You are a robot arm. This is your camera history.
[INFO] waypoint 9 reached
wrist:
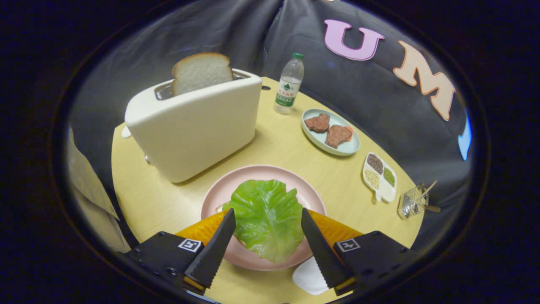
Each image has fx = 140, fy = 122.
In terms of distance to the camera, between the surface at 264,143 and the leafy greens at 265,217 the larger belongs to the surface at 264,143.
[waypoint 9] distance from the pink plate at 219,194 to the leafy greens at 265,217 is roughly 10.1cm
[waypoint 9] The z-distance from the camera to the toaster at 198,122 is 15.7cm.
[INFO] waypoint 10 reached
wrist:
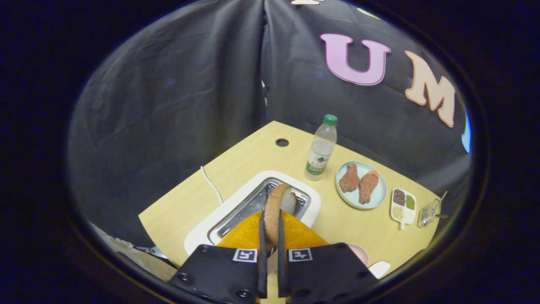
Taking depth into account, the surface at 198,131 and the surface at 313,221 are 61.8cm apart.
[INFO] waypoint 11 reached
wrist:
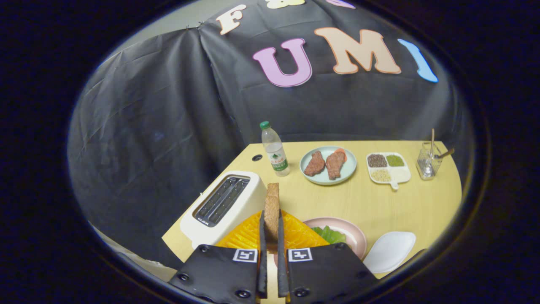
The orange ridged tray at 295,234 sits 9.4cm from the camera.
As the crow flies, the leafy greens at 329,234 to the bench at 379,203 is 18.3cm.
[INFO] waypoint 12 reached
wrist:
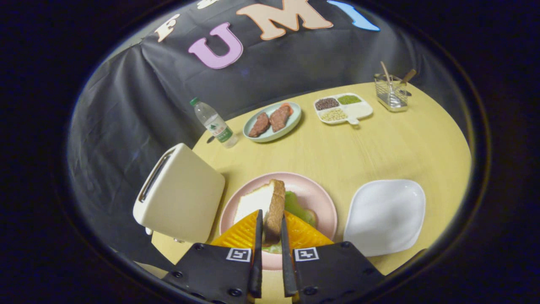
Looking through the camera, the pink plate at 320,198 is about 20.2cm away.
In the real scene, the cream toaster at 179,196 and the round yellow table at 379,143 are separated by 42.3cm, point to point.
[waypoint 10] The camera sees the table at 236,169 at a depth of 44.4cm.
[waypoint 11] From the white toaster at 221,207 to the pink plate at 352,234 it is 29.7cm.
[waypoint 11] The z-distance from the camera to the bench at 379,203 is 28.1cm.
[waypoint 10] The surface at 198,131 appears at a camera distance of 56.6cm.
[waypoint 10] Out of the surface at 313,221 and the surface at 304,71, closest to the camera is the surface at 313,221.
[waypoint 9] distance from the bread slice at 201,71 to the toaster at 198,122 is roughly 8.7cm
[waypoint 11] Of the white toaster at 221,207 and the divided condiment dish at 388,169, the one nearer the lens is the white toaster.
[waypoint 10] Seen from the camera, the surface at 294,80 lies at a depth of 55.8cm.
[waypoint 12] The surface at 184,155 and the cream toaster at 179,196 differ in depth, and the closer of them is the cream toaster at 179,196.
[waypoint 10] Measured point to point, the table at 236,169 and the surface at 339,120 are 51.5cm apart.
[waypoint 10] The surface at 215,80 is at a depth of 47.2cm.
